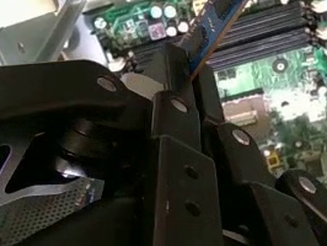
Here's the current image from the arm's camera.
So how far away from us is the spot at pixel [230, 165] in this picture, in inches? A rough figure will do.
Approx. 4 inches
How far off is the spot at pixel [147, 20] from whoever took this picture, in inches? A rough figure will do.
Approx. 14 inches
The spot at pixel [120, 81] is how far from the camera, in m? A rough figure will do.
Approx. 0.12 meters
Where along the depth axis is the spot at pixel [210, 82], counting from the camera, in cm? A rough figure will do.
Approx. 14 centimeters
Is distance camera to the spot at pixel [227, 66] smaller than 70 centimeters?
Yes
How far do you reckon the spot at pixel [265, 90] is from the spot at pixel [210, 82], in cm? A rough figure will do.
Approx. 25 centimeters
